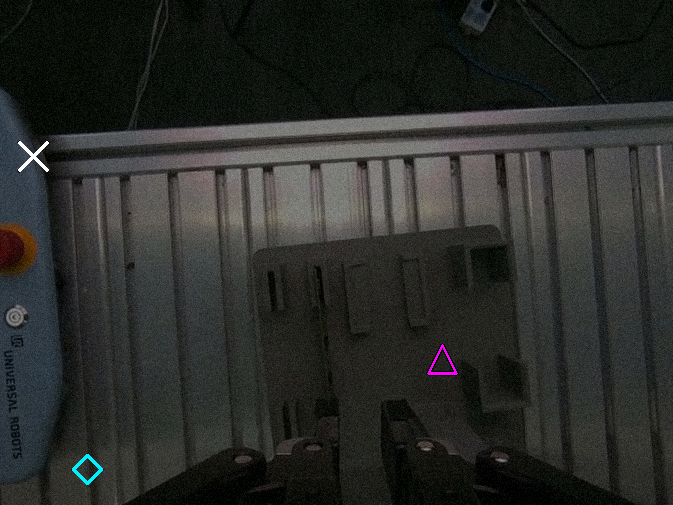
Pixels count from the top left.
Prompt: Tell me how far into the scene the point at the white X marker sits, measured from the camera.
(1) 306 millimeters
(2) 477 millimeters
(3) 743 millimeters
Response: 1

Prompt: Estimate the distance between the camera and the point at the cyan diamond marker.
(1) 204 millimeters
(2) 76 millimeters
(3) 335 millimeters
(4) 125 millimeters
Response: 3

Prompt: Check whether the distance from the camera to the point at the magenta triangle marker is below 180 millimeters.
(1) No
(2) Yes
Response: 1

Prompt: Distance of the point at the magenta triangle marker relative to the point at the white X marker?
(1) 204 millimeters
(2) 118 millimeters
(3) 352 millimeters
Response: 3

